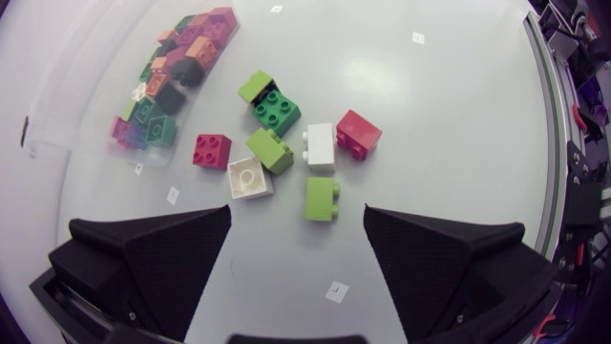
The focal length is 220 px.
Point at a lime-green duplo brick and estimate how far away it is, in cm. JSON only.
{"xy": [323, 189], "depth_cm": 15.3}
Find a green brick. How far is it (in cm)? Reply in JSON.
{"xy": [277, 113], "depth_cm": 19.0}
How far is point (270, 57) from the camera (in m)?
0.233
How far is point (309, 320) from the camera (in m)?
0.155
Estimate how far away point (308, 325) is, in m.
0.154
